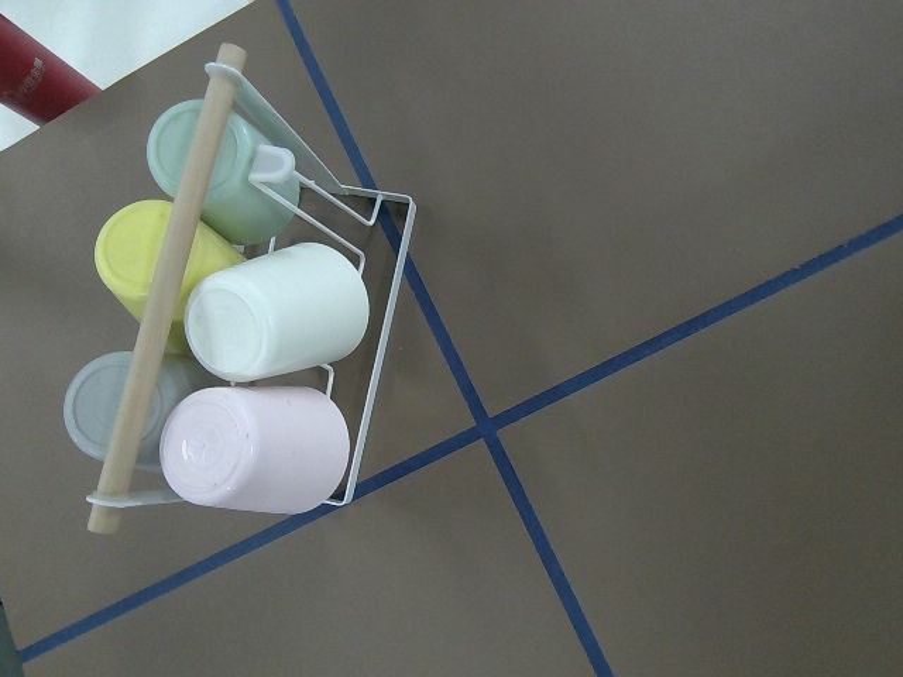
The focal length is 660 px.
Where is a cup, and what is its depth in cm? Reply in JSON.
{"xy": [261, 450], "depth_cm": 31.7}
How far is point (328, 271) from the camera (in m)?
0.371
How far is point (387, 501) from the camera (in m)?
0.462
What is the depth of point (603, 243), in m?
0.462
